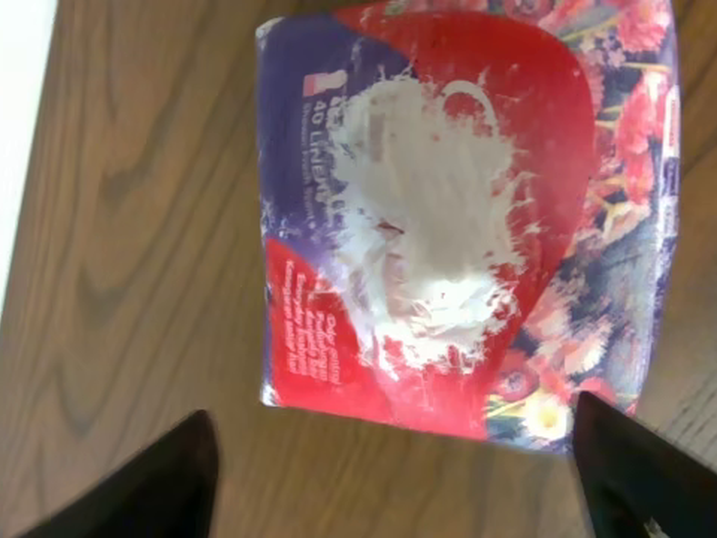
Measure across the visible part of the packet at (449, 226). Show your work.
Actual size ≈ 11.4 cm
Edges: (262, 226), (675, 226)
Apparent size = 675 - 262 = 413 px
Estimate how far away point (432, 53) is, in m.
0.123
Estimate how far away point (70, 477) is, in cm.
34.0
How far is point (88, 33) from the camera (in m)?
0.262
